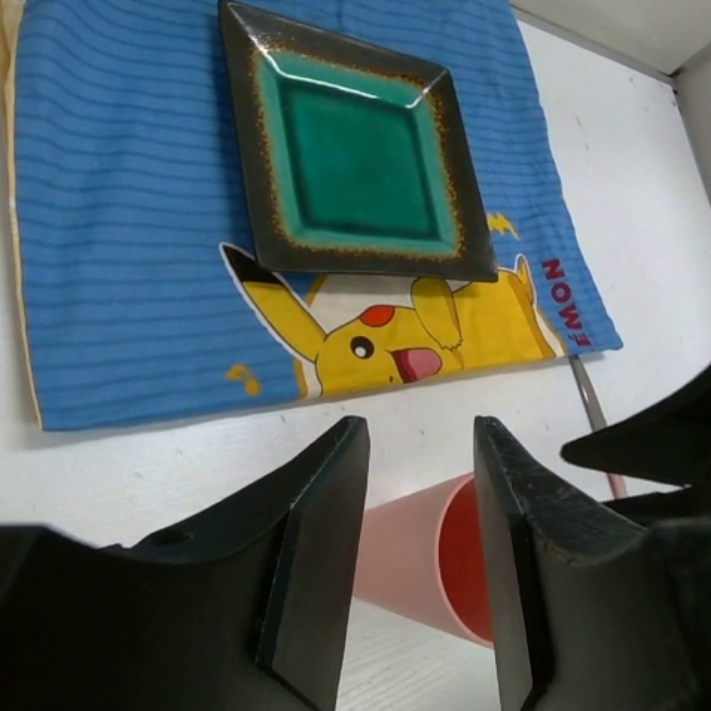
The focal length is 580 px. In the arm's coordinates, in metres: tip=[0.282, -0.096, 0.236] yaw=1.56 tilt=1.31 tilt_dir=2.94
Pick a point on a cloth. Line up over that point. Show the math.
Cloth: pixel (146, 327)
Going straight down, the gripper lands at: (198, 509)
Gap right in the picture ≈ -0.042 m
Gap up in the picture ≈ 0.098 m
Picture right, in the arm's axes = (cos(yaw), sin(yaw)) = (cos(1.56), sin(1.56)) = (0.011, 1.000)
Picture up, in the arm's axes = (-sin(yaw), cos(yaw)) = (-1.000, 0.011)
Move = gap right * picture right + gap up * picture up = -0.042 * (0.011, 1.000) + 0.098 * (-1.000, 0.011) = (-0.098, -0.041) m
Target = tip + move = (0.282, -0.096) + (-0.098, -0.041) = (0.184, -0.137) m
Distance to move = sqrt((-0.098)^2 + (-0.041)^2) = 0.106 m
Already lined up (within 0.02 m)? 0.106 >= 0.02, so no
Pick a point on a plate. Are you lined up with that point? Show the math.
Plate: pixel (362, 183)
Going straight down, the gripper lands at: (198, 509)
Gap right in the picture ≈ 0.086 m
Gap up in the picture ≈ 0.249 m
Picture right, in the arm's axes = (cos(yaw), sin(yaw)) = (cos(1.56), sin(1.56)) = (0.011, 1.000)
Picture up, in the arm's axes = (-sin(yaw), cos(yaw)) = (-1.000, 0.011)
Move = gap right * picture right + gap up * picture up = 0.086 * (0.011, 1.000) + 0.249 * (-1.000, 0.011) = (-0.248, 0.089) m
Target = tip + move = (0.282, -0.096) + (-0.248, 0.089) = (0.034, -0.007) m
Distance to move = sqrt((-0.248)^2 + 0.089^2) = 0.263 m
Lined up (within 0.02 m)? 0.263 >= 0.02, so no
